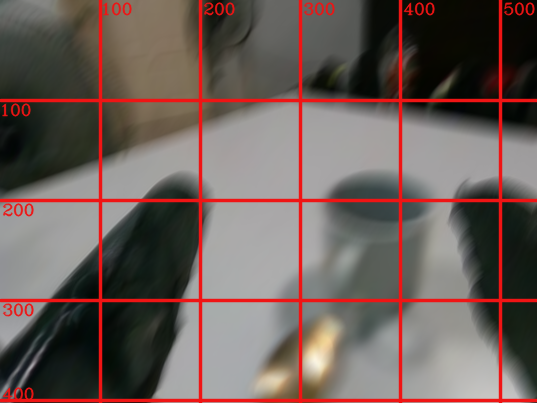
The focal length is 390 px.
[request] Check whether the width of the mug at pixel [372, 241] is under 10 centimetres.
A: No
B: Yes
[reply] B: Yes
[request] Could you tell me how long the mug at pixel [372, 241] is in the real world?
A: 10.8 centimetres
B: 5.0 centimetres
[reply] A: 10.8 centimetres
